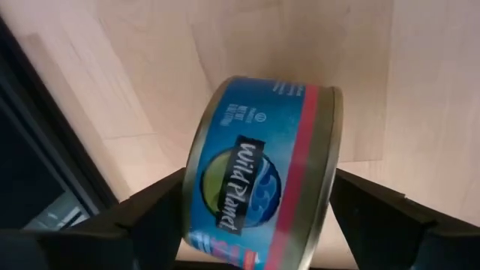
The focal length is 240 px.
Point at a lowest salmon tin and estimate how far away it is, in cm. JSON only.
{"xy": [264, 157], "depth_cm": 7.5}
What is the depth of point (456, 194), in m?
0.149
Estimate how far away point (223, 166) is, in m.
0.078
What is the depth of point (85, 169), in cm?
19.4
